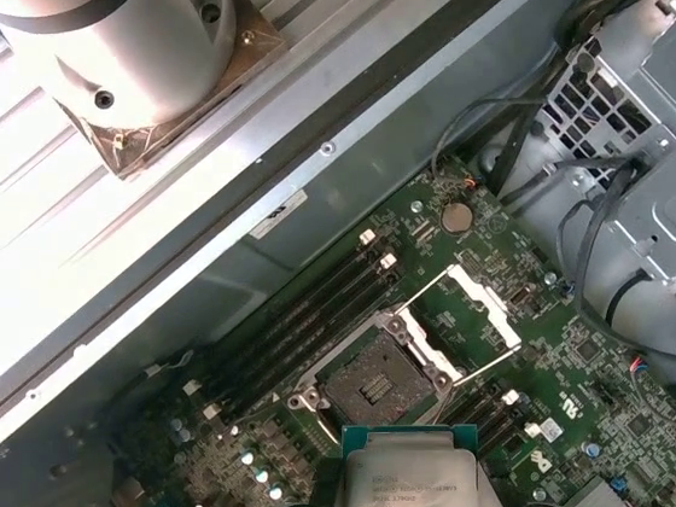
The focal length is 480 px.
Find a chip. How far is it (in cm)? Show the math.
Position in the image: (379, 385)
Opposite edges: (344, 416), (410, 359)
Span in pixels = √((410 - 344)² + (416 - 359)²) = 87 px
Actual span ≈ 5.6 cm
Depth = focal length · actual span / span in pixels = 480 · 5.6 / 87 = 30.9 cm
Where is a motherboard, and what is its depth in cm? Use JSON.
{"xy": [432, 318], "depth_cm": 31.8}
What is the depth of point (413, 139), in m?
0.263
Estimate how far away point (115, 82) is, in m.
0.305
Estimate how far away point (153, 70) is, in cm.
30.5
